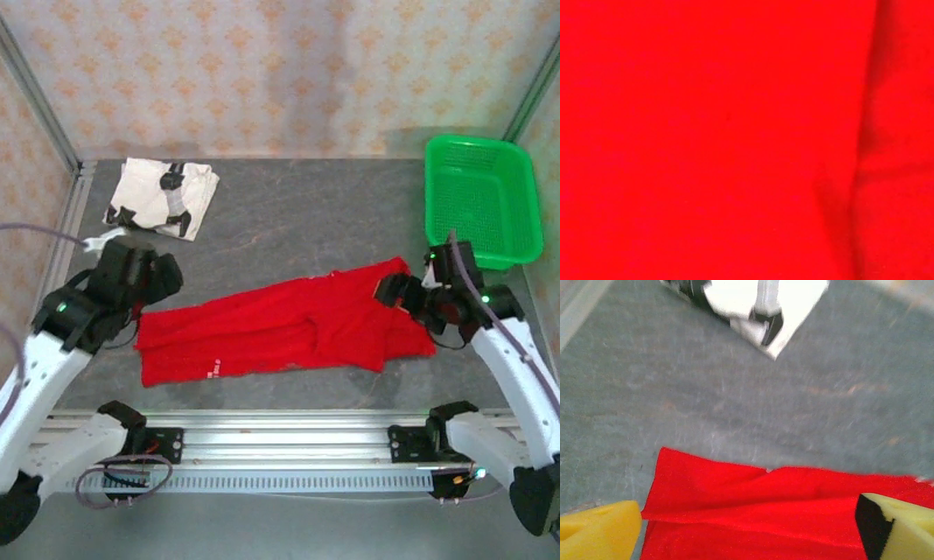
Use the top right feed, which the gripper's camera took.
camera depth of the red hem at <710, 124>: 226 millimeters
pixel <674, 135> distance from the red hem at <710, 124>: 18 millimeters
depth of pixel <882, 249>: 207 millimeters
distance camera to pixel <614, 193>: 244 millimeters
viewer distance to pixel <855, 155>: 209 millimeters
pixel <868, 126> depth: 208 millimeters
